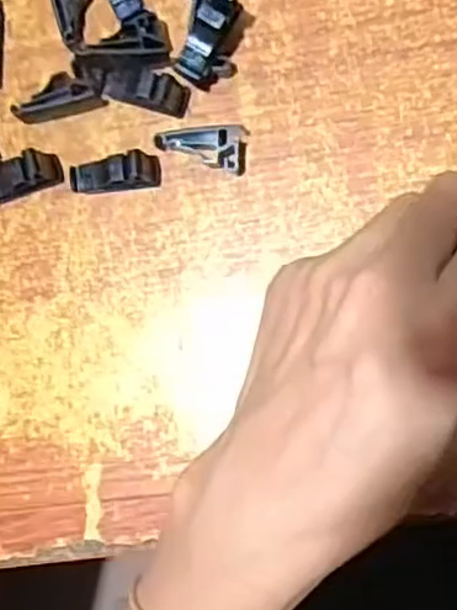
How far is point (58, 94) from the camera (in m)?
0.252
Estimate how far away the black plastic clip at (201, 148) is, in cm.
25.2
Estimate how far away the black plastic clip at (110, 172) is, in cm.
25.3
